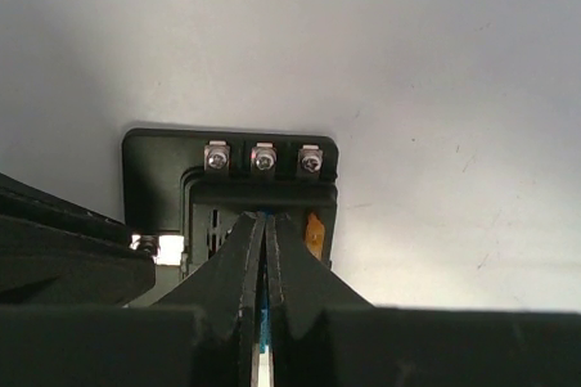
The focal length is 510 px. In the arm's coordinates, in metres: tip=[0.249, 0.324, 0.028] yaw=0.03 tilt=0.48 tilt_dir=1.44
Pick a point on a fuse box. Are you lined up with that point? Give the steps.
Fuse box: pixel (229, 171)
Going straight down, the gripper lands at: (251, 189)
Offset right in the picture ≈ -0.007 m
Offset up in the picture ≈ 0.010 m
Picture right, in the arm's axes = (cos(yaw), sin(yaw)) = (cos(0.03), sin(0.03)) = (1.000, 0.030)
Picture up, in the arm's axes = (-sin(yaw), cos(yaw)) = (-0.030, 1.000)
Move = offset right × picture right + offset up × picture up = -0.007 × (1.000, 0.030) + 0.010 × (-0.030, 1.000) = (-0.007, 0.010) m
Goal = tip + move = (0.249, 0.324) + (-0.007, 0.010) = (0.242, 0.334) m
Length of the move = √((-0.007)² + 0.010²) = 0.012 m
Lined up (within 0.02 m)? 0.012 < 0.02, so yes
